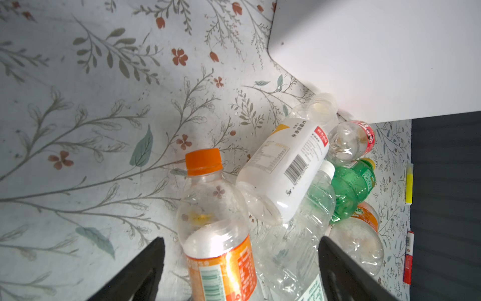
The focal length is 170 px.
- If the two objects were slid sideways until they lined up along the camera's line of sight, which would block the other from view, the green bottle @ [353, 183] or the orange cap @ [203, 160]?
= the orange cap
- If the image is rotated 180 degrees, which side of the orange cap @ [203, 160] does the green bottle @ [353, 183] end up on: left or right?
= left
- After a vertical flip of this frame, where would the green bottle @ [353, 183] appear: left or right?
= right
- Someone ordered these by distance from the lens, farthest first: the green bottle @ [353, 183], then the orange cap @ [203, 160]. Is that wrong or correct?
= correct
